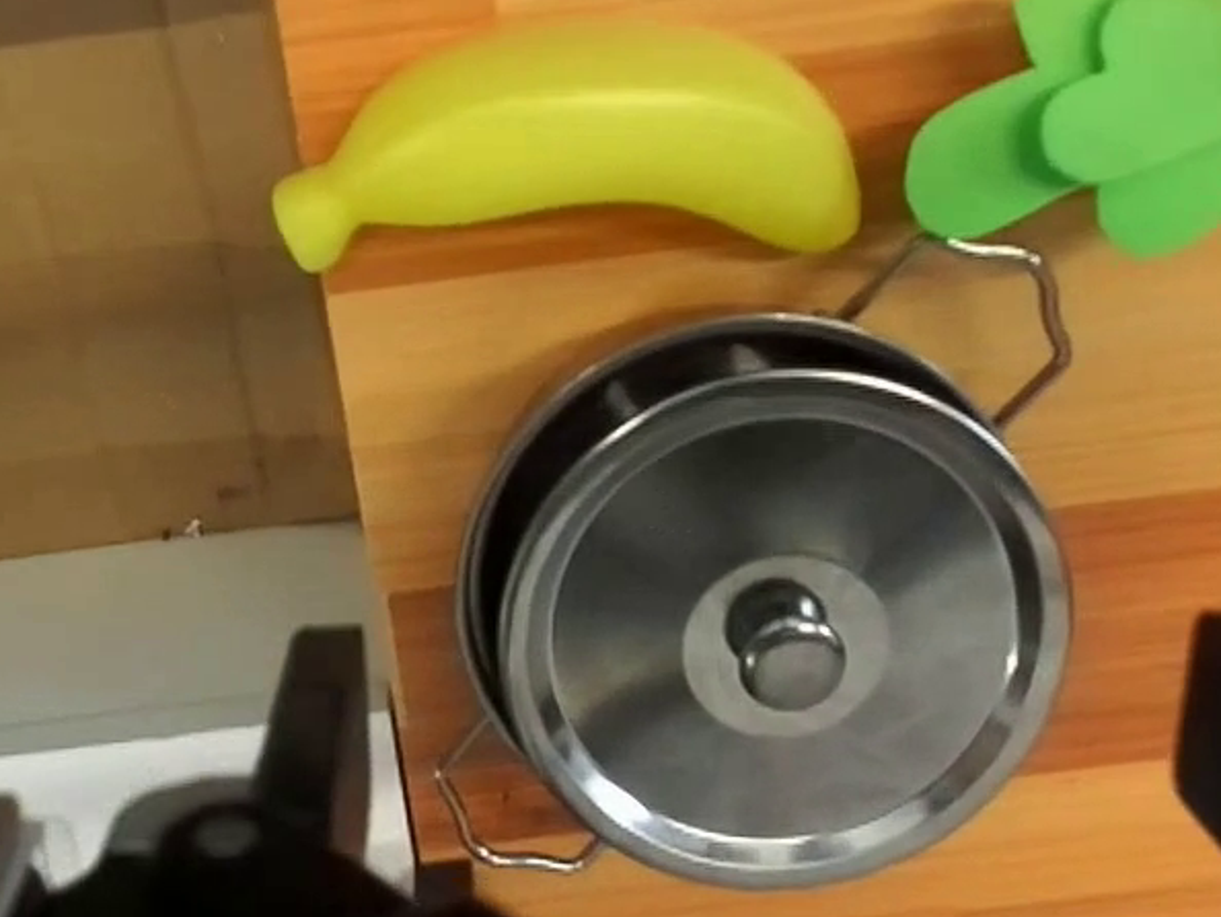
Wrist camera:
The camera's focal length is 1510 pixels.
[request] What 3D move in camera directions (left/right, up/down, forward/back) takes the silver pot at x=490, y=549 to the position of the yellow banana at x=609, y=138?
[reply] Right by 2.0 centimetres, then up by 6.6 centimetres, then back by 2.5 centimetres.
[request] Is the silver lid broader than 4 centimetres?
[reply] Yep.
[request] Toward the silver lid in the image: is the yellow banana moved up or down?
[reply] Down.
